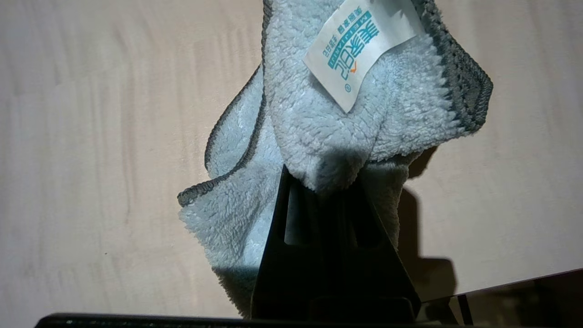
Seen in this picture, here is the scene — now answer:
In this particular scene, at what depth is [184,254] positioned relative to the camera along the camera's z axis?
0.196 m

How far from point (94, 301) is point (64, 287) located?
0.91 inches

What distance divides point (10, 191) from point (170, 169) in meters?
0.119

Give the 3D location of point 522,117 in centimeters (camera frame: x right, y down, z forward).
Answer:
(14.5, -3.2, 18.6)

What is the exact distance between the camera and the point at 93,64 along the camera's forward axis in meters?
0.213

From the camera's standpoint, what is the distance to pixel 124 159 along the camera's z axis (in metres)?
0.205

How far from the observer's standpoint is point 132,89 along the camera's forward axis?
8.21 inches

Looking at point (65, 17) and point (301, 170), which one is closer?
point (301, 170)

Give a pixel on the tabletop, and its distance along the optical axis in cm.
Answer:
(91, 113), 21.0 cm

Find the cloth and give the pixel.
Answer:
(319,118)

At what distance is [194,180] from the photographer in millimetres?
199

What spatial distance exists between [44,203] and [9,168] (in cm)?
3.8

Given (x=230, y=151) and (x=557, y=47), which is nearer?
(x=230, y=151)

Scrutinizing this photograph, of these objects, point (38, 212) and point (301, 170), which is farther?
point (38, 212)

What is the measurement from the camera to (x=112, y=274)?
199 mm

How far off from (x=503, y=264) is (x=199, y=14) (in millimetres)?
261

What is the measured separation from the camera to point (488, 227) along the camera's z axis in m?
0.183

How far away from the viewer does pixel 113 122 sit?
8.17 inches

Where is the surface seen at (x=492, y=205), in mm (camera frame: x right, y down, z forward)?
(124, 23, 184)
